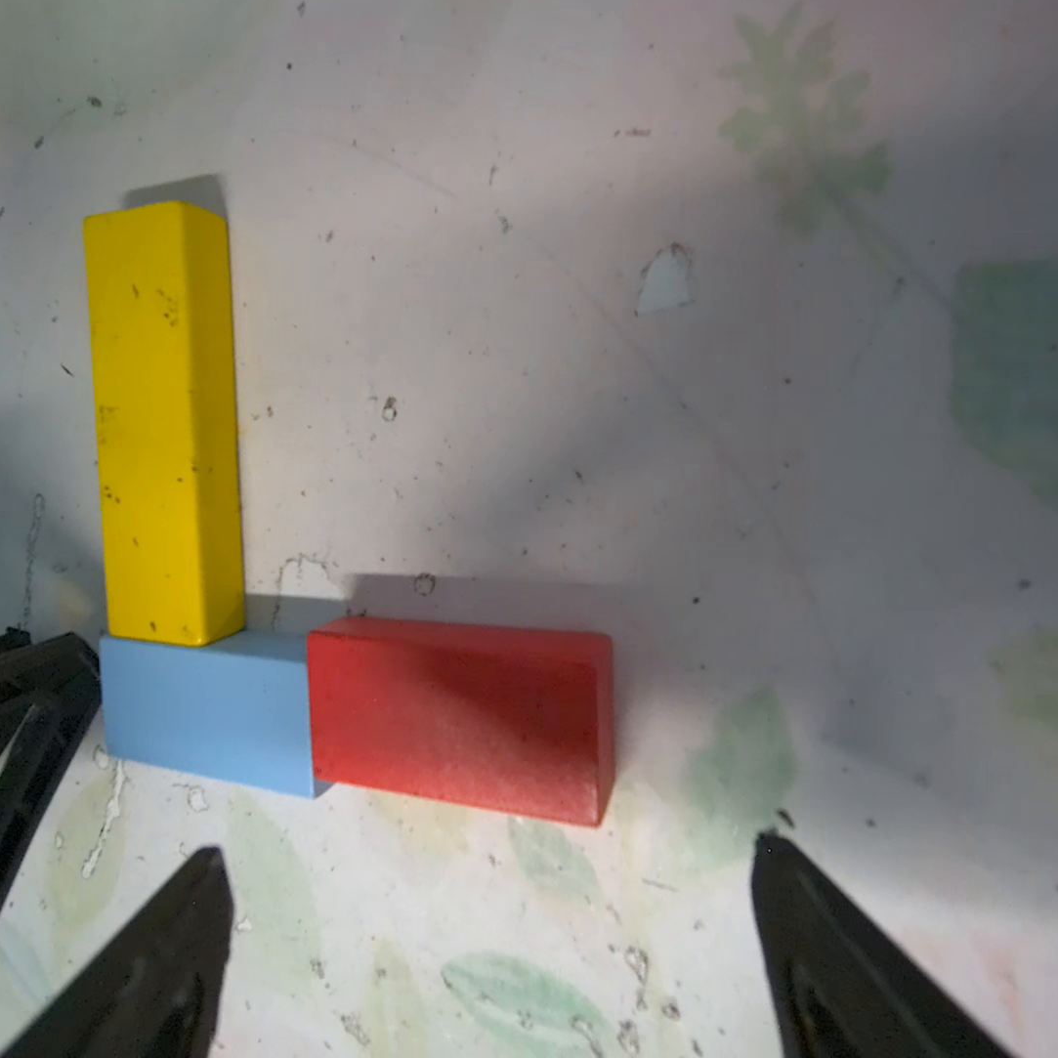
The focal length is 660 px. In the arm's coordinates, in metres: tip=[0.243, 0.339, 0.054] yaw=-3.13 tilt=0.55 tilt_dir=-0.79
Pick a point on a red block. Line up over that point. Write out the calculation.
Red block: pixel (458, 718)
Spot straight below the gripper: (529, 779)
Error right in the picture ≈ -0.013 m
Error up in the picture ≈ 0.008 m
Picture right, in the arm's axes = (cos(yaw), sin(yaw)) = (cos(-3.13), sin(-3.13)) = (-1.000, -0.012)
Picture up, in the arm's axes = (-sin(yaw), cos(yaw)) = (0.012, -1.000)
Move = error right × picture right + error up × picture up = -0.013 × (-1.000, -0.012) + 0.008 × (0.012, -1.000) = (0.013, -0.008) m
Goal = tip + move = (0.243, 0.339) + (0.013, -0.008) = (0.256, 0.331) m
Length of the move = √(0.013² + (-0.008)²) = 0.015 m
Already lined up (within 0.02 m)? 0.015 < 0.02, so yes
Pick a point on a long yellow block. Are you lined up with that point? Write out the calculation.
Long yellow block: pixel (162, 423)
Spot straight below the gripper: (529, 779)
Error right in the picture ≈ -0.083 m
Error up in the picture ≈ 0.059 m
Picture right, in the arm's axes = (cos(yaw), sin(yaw)) = (cos(-3.13), sin(-3.13)) = (-1.000, -0.012)
Picture up, in the arm's axes = (-sin(yaw), cos(yaw)) = (0.012, -1.000)
Move = error right × picture right + error up × picture up = -0.083 × (-1.000, -0.012) + 0.059 × (0.012, -1.000) = (0.084, -0.058) m
Goal = tip + move = (0.243, 0.339) + (0.084, -0.058) = (0.327, 0.281) m
Length of the move = √(0.084² + (-0.058)²) = 0.102 m
Lined up (within 0.02 m)? 0.102 ≥ 0.02, so no
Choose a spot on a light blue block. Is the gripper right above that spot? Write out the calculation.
Light blue block: pixel (202, 718)
Spot straight below the gripper: (529, 779)
Error right in the picture ≈ -0.074 m
Error up in the picture ≈ -0.001 m
Picture right, in the arm's axes = (cos(yaw), sin(yaw)) = (cos(-3.13), sin(-3.13)) = (-1.000, -0.012)
Picture up, in the arm's axes = (-sin(yaw), cos(yaw)) = (0.012, -1.000)
Move = error right × picture right + error up × picture up = -0.074 × (-1.000, -0.012) + (-0.001) × (0.012, -1.000) = (0.074, 0.002) m
Goal = tip + move = (0.243, 0.339) + (0.074, 0.002) = (0.317, 0.341) m
Length of the move = √(0.074² + 0.002²) = 0.074 m
Lined up (within 0.02 m)? 0.074 ≥ 0.02, so no
